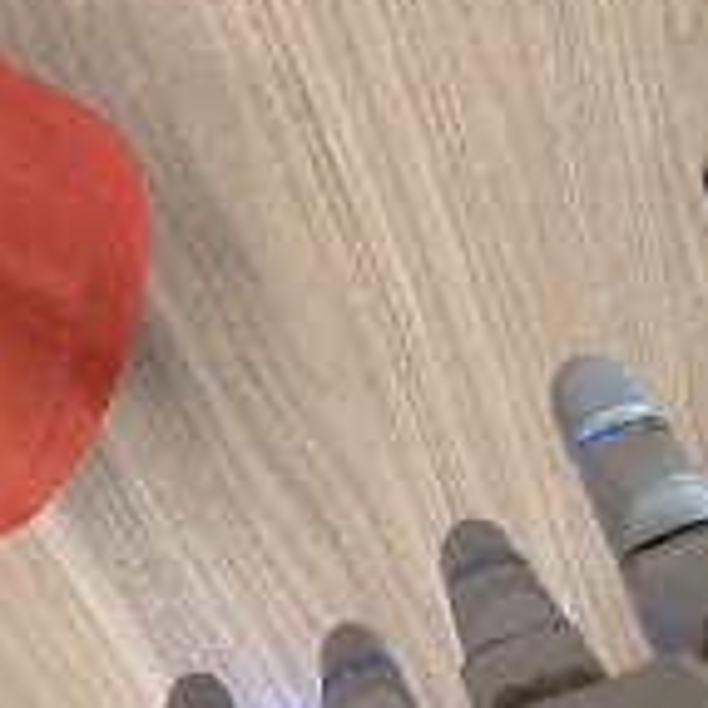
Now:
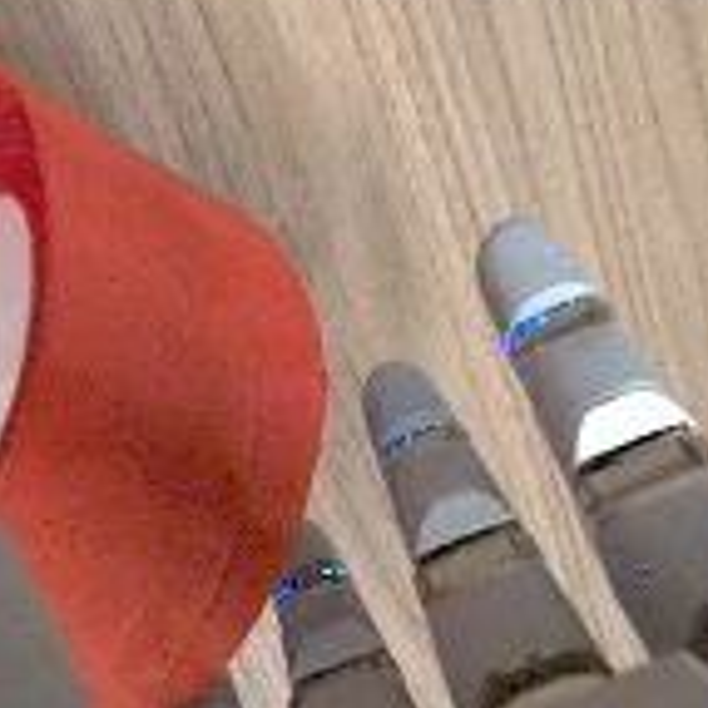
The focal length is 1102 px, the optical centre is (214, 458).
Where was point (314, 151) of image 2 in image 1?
[157, 38]
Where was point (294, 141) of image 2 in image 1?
[139, 29]
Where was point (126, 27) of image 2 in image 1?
out of view
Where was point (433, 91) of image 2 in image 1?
out of view
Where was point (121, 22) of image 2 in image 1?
out of view
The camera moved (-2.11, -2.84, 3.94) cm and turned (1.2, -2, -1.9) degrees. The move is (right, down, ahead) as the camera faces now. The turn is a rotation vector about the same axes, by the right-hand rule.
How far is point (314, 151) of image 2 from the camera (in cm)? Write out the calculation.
In image 1: (157, 38)
Lens distortion: small, but non-square pixels can throw off triangulation
Depth ≈ 22.0 cm
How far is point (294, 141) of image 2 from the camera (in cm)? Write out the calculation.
In image 1: (139, 29)
Lens distortion: small, but non-square pixels can throw off triangulation
Depth ≈ 21.7 cm
